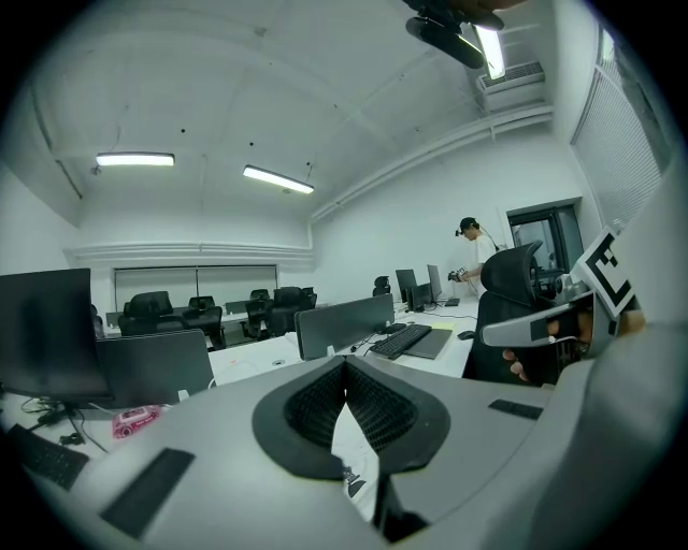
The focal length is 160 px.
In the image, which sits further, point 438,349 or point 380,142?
point 380,142

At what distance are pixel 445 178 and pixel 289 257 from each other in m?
3.502

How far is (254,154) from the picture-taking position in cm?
215.5

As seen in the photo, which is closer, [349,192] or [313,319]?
[313,319]

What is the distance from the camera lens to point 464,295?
194.0 centimetres

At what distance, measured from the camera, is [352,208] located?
343.4cm

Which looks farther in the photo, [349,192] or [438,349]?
[349,192]

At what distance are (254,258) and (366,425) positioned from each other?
12.037 feet

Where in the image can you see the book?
(352,457)

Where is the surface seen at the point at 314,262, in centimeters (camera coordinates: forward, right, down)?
(446.5, -78.1, -41.4)

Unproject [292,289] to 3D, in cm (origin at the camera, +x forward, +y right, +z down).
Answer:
(166.6, -52.1, 12.6)

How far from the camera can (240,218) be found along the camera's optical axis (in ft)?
9.928

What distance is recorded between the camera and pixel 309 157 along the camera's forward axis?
2.522 meters

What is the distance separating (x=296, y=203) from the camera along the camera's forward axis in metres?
3.823

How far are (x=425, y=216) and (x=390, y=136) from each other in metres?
1.482

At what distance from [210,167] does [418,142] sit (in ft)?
12.048

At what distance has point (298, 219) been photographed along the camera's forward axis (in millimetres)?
4027

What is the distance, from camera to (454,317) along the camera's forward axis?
1.102 m
